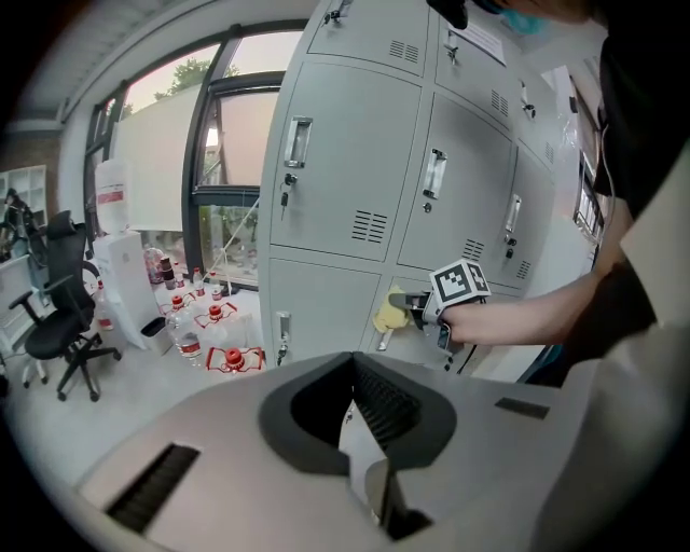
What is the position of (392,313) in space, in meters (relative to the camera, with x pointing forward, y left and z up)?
(0.362, -0.104, -0.090)

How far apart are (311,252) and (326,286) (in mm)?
88

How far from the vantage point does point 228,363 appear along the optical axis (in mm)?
492

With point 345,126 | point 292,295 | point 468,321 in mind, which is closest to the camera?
point 468,321

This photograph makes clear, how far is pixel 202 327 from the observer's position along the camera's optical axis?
2.046 feet

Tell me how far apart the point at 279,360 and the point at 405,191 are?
557mm

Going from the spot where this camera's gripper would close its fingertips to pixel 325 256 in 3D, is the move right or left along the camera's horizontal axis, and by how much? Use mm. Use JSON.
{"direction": "left", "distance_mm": 59}

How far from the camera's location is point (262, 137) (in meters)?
0.90

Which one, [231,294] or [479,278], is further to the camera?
[231,294]

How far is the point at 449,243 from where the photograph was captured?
361 millimetres

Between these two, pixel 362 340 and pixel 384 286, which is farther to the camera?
pixel 362 340

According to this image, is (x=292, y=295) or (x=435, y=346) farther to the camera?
(x=292, y=295)

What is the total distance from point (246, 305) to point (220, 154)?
4.005 ft

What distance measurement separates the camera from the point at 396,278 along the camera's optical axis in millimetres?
388

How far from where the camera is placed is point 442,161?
28.7 cm

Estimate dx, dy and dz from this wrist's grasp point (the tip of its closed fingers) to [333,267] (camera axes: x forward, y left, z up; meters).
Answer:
(0.258, 0.040, 0.068)

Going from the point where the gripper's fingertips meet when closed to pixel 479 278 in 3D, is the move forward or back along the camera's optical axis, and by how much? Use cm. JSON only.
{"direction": "forward", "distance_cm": 12.6}

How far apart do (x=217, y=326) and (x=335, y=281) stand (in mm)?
744

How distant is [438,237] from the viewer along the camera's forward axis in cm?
35.5

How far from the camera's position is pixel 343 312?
1.361 ft

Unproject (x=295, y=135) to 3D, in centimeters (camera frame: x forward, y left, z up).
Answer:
(25.5, 10.2, 27.4)

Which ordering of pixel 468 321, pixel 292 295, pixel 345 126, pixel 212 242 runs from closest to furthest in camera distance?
pixel 468 321
pixel 345 126
pixel 292 295
pixel 212 242

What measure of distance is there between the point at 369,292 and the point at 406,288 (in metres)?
0.10

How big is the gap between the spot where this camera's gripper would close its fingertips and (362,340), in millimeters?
379

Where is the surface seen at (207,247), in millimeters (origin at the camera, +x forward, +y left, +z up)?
(1140, 1212, 231)

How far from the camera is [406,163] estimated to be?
28.9cm

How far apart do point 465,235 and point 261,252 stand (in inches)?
19.55
